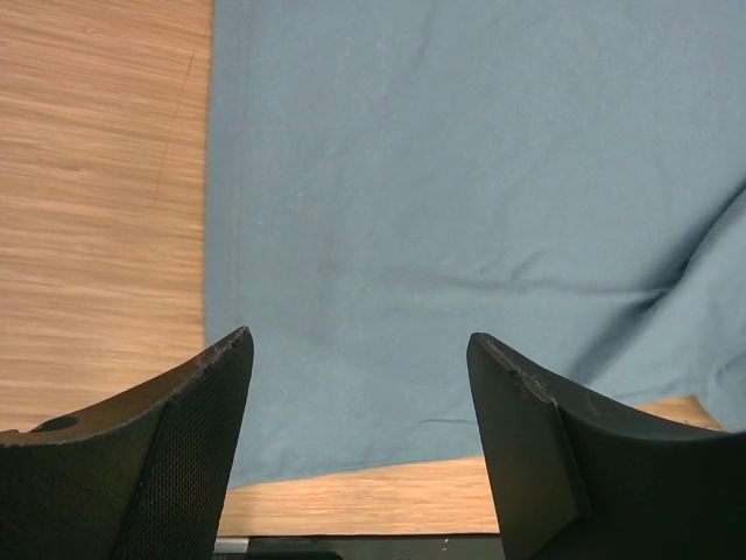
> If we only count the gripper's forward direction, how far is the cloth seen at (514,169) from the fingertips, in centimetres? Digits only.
22.0
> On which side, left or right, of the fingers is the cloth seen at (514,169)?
right
